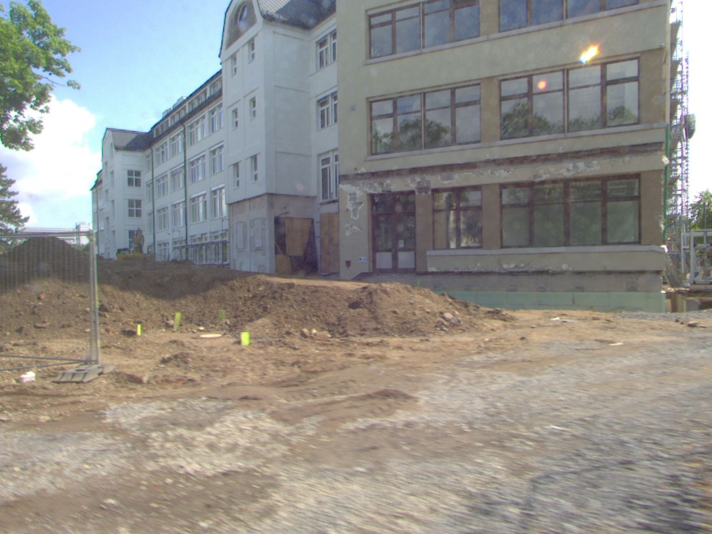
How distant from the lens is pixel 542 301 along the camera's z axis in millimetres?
21008

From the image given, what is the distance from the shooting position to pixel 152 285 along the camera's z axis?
14.2 meters

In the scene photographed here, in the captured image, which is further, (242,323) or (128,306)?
(128,306)

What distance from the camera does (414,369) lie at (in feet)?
27.2

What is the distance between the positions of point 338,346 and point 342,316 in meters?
2.04

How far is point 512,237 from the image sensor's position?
2725cm

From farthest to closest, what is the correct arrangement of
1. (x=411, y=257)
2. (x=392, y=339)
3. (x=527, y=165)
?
(x=411, y=257) > (x=527, y=165) > (x=392, y=339)

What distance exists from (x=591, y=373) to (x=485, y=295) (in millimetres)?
14286

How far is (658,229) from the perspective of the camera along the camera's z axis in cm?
1949

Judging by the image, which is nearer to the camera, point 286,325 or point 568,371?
point 568,371

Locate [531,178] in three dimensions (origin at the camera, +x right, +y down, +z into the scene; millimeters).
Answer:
(6982, -3383, 21204)

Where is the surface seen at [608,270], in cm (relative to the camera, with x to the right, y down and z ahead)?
(944, 13, 1993)

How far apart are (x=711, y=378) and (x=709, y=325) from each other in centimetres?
792

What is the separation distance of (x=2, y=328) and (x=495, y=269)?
55.7ft

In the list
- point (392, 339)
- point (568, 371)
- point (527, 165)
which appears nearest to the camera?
point (568, 371)

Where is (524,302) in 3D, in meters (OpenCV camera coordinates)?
(6.75, 1.39, 21.33)

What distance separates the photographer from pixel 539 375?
7659mm

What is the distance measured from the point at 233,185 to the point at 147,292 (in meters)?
27.1

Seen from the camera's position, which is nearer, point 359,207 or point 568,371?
point 568,371

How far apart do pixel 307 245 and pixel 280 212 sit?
9.57 feet

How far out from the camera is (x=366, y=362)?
343 inches

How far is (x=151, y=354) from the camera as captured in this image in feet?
28.1

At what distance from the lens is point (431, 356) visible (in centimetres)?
940
